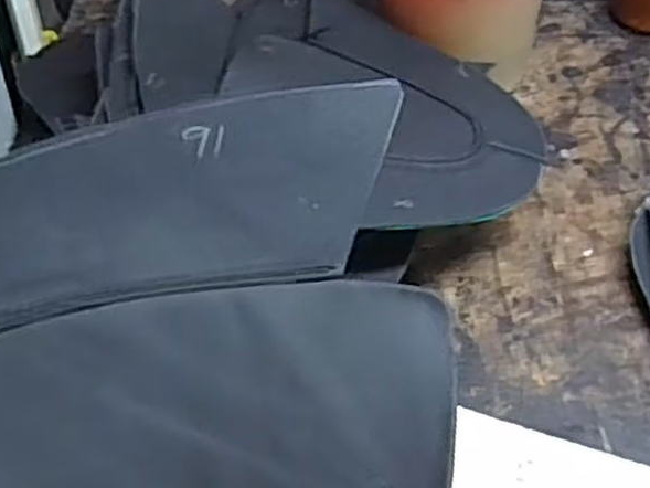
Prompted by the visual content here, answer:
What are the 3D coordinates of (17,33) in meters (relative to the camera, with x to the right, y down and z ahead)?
(-0.216, -0.153, 0.641)

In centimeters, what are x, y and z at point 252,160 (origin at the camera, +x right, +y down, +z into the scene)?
(-2.2, -2.8, 28.3)

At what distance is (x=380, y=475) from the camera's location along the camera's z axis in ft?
0.82

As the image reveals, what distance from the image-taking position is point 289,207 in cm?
28.4

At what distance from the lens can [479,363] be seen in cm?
46.8

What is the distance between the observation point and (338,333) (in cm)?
26.9

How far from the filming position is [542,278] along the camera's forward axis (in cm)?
50.2

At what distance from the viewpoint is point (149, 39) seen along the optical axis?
534 millimetres

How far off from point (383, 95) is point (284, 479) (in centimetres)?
12.8

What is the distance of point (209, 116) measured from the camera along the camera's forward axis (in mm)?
281

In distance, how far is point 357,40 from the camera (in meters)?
0.53

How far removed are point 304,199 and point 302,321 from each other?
4.1 centimetres

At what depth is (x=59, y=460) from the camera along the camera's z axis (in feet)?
0.85

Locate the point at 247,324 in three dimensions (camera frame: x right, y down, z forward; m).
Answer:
(-0.023, 0.025, 0.274)
